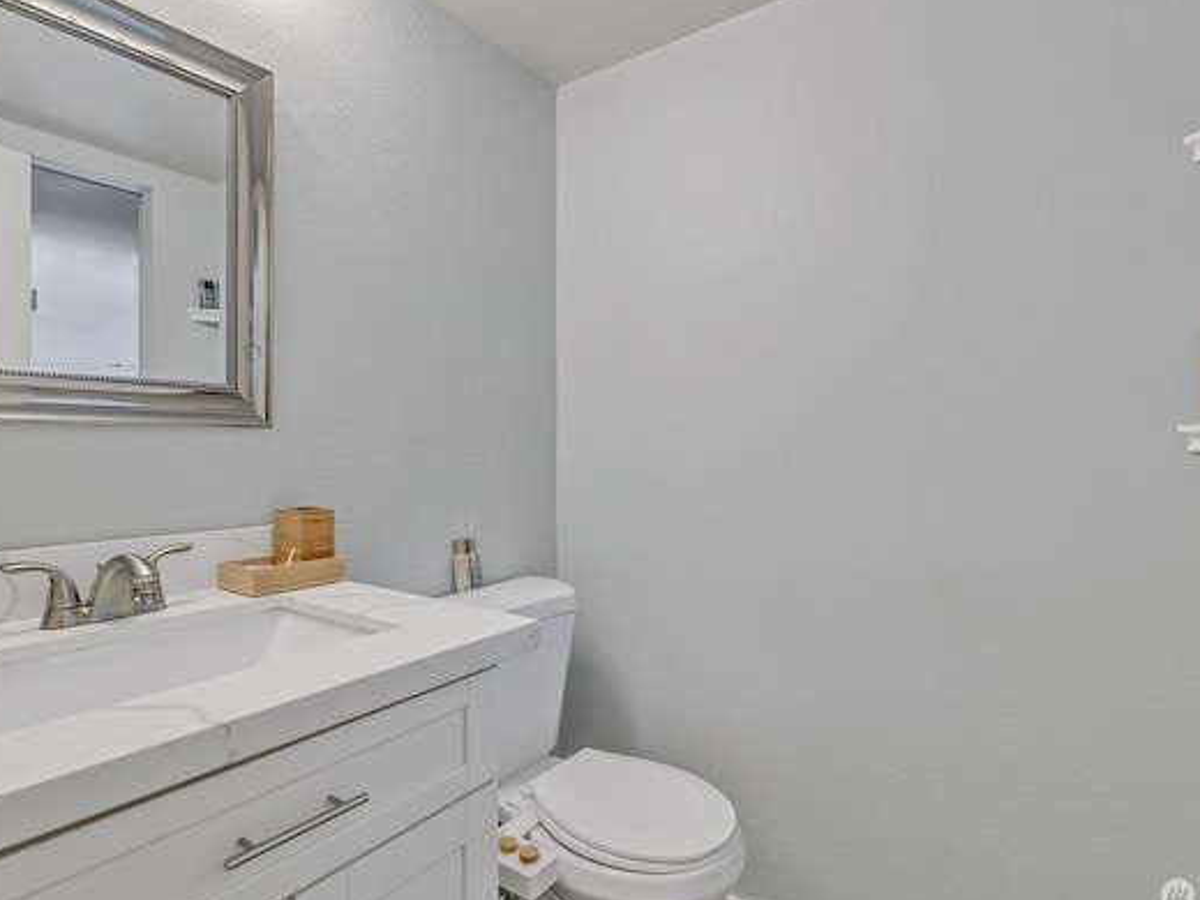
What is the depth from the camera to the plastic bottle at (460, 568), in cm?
170.2
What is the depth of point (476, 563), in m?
1.737
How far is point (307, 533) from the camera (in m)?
1.304
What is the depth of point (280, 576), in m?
1.219
